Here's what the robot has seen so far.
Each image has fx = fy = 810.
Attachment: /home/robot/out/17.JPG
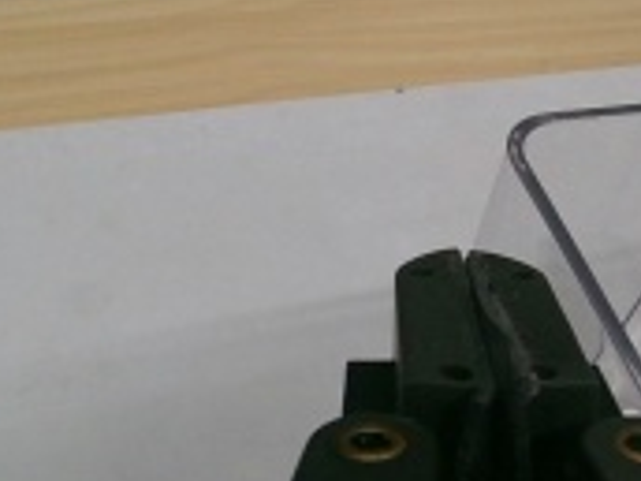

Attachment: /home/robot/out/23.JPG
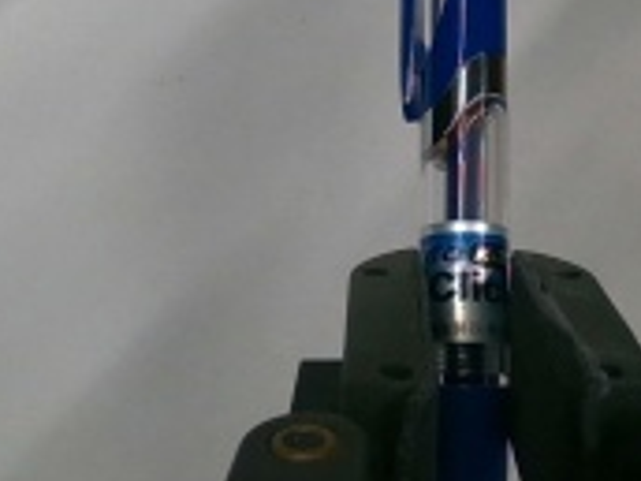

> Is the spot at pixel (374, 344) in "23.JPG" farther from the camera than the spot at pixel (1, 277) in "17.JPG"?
Nope
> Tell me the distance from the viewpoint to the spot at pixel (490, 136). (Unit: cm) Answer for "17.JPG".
Approximately 26.1 cm
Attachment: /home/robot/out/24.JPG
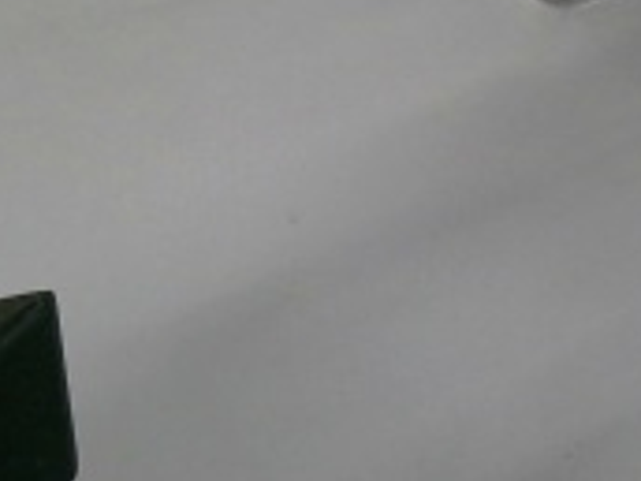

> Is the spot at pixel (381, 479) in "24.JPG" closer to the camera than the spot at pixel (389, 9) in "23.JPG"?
Yep
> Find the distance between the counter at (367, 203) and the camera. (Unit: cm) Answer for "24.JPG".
Approximately 19.1 cm
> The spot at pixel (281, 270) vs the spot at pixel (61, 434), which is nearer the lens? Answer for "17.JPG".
The spot at pixel (61, 434)
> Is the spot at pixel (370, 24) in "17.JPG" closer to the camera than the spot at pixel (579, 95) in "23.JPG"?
Nope
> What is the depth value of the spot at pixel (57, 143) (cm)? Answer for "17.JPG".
Approximately 24.4 cm
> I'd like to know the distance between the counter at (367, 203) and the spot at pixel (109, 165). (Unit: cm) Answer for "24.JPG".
Approximately 6.0 cm
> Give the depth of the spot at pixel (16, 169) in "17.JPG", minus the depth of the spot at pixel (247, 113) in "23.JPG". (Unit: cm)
5.3 cm
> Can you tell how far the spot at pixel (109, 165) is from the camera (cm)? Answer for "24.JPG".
Approximately 19.7 cm
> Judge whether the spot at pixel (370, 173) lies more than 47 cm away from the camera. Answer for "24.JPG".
Nope
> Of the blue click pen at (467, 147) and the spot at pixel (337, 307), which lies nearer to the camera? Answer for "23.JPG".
The blue click pen at (467, 147)
